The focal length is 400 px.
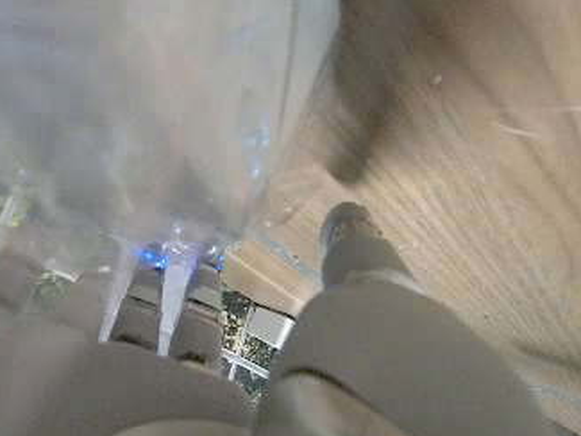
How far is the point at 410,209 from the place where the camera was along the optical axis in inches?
6.71

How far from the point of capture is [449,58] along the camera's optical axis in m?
0.10

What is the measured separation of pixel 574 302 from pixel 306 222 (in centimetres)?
11.2

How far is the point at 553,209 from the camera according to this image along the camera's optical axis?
13.9 centimetres

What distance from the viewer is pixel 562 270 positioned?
6.67 inches

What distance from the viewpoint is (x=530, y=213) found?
144mm

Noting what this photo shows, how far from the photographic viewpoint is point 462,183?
14.2 centimetres

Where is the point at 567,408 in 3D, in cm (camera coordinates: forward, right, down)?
(36.3, 20.7, 13.9)

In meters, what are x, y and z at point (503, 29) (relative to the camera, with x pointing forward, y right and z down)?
(0.092, 0.039, -0.033)

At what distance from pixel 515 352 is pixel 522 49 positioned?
24.0cm

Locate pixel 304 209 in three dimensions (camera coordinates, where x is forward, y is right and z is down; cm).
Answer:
(21.1, 0.5, -0.3)

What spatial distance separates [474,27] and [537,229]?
8.1 cm

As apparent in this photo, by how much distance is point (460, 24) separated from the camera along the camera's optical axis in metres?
0.09

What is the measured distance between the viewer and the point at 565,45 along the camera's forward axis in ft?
0.30

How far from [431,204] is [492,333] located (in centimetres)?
14.5

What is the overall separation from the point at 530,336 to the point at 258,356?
455 mm

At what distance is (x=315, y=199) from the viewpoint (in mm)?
195

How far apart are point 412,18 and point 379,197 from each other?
8.2 cm
